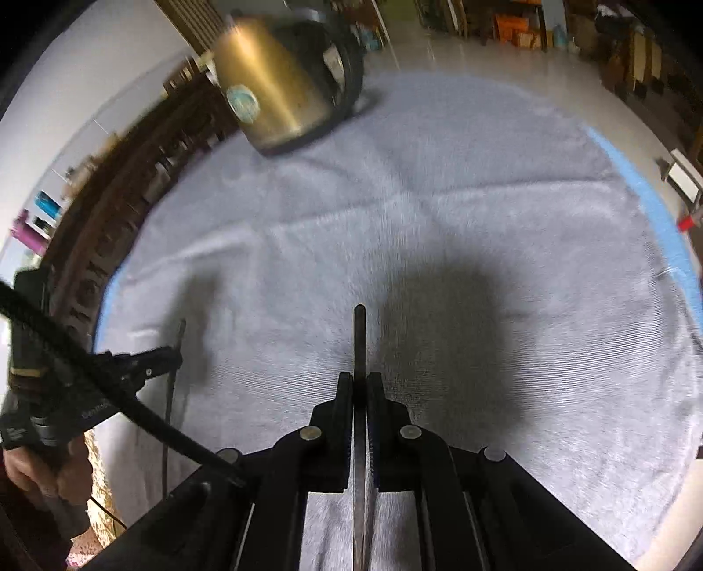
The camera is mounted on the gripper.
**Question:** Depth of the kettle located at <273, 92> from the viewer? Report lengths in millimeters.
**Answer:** 253 millimetres.

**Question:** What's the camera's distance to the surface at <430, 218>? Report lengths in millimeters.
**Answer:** 221 millimetres.

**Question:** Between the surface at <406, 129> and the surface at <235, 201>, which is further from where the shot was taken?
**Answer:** The surface at <235, 201>.

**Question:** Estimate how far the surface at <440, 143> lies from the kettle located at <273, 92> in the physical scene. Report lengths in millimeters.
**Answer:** 222 millimetres.

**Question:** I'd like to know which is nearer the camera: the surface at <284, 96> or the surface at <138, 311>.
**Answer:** The surface at <284, 96>.

